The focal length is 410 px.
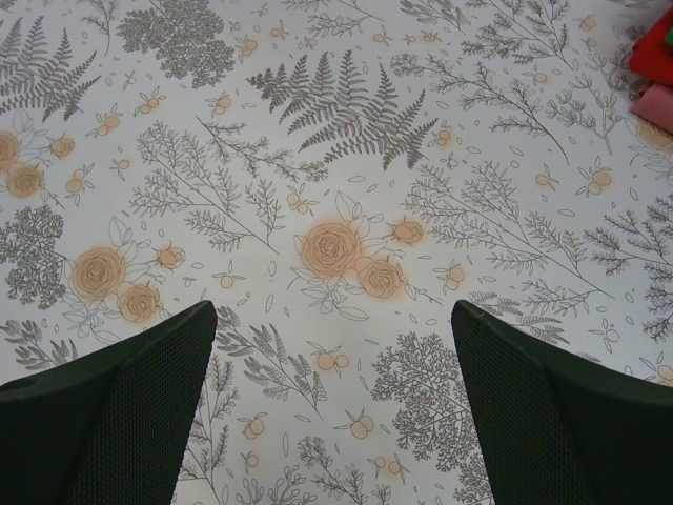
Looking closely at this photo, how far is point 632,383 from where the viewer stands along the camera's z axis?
0.252 feet

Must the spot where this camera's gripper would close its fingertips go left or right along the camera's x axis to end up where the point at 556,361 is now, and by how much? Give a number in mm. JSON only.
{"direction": "right", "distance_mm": 50}

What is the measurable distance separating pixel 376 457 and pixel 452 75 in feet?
0.942

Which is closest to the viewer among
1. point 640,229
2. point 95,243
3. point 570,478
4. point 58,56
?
point 570,478

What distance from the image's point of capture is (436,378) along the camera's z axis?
26.5 centimetres

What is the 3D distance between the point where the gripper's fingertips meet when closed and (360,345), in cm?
13.1

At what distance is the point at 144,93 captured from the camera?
342mm

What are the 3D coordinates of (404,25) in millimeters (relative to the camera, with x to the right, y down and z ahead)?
(57, -195, 345)

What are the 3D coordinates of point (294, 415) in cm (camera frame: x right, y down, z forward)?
(-2.7, 10.1, 26.4)

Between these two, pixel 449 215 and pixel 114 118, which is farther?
pixel 114 118

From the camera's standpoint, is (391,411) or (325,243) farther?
(325,243)

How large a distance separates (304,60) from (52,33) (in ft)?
0.763

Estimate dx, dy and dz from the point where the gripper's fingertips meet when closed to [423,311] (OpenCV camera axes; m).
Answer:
(0.059, 0.018, 0.128)

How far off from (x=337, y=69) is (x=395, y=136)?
0.256 feet

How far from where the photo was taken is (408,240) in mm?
292

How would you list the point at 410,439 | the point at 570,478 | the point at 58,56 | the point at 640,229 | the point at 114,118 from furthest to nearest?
the point at 58,56
the point at 114,118
the point at 640,229
the point at 410,439
the point at 570,478

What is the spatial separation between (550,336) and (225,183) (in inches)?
9.94

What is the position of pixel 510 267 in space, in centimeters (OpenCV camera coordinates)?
(11.9, 0.7, 28.2)

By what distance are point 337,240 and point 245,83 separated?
6.17 inches

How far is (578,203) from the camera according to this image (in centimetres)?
29.2

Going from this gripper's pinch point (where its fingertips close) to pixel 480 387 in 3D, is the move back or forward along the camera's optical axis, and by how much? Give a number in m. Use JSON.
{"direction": "back", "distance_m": 0.028}

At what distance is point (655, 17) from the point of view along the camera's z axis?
0.332 metres

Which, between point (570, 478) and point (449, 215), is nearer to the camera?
point (570, 478)

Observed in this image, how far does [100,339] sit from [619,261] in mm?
362

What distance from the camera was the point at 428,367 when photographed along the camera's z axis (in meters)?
0.267

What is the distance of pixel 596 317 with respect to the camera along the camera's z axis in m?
0.270

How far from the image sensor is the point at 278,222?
0.302m
